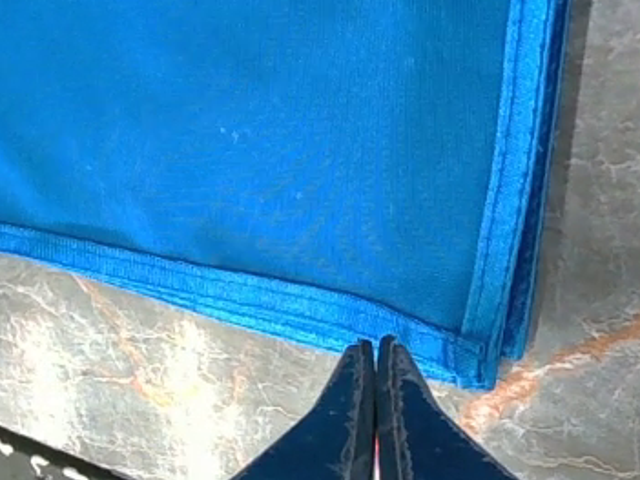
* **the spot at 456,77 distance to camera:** 15.4 cm
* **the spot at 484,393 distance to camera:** 18.4 cm
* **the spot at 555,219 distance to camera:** 15.9 cm
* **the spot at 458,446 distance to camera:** 9.2 cm
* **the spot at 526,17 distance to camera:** 14.2 cm
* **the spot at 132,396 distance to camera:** 24.9 cm
